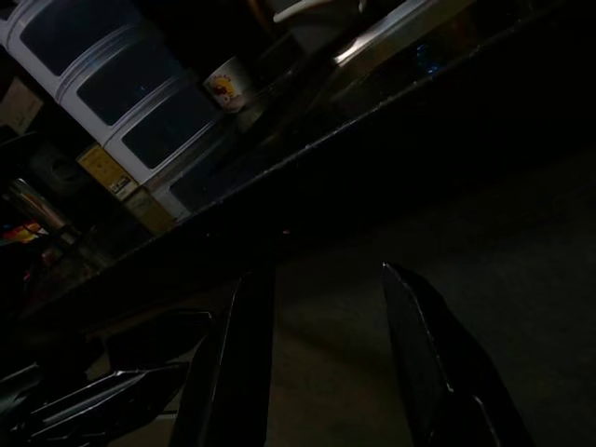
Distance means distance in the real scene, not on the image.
* **the spot at 155,147 ↔ the spot at 534,243 distance:** 25.5in
* **the spot at 155,147 z distance from camera:** 27.1in
* **lens-to-spot at 535,333 distance:** 8.4in
* **the spot at 497,231 distance to camera:** 6.9in
